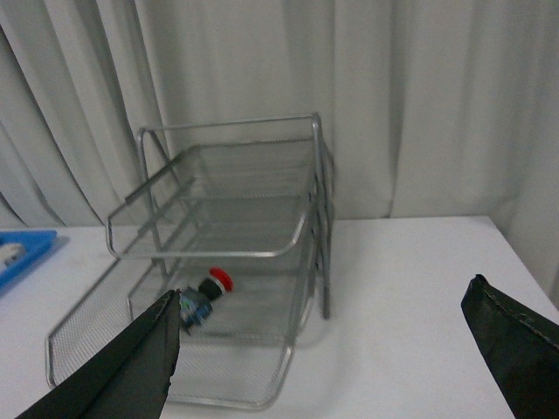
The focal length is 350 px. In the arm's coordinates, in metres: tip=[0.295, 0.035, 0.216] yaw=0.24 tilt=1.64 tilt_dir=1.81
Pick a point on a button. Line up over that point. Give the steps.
Button: pixel (205, 295)
Where the gripper would land: below the picture
Error right in the picture ≈ -0.109 m
Error up in the picture ≈ 0.223 m
Picture right, in the arm's axes = (cos(yaw), sin(yaw)) = (cos(0.24), sin(0.24)) = (0.971, 0.238)
Picture up, in the arm's axes = (-sin(yaw), cos(yaw)) = (-0.238, 0.971)
Move = error right × picture right + error up × picture up = -0.109 × (0.971, 0.238) + 0.223 × (-0.238, 0.971) = (-0.159, 0.191) m
Target = tip + move = (0.295, 0.035) + (-0.159, 0.191) = (0.136, 0.226) m
Length of the move = √((-0.159)² + 0.191²) = 0.249 m
Lined up before the move (within 0.02 m)? 0.249 ≥ 0.02, so no
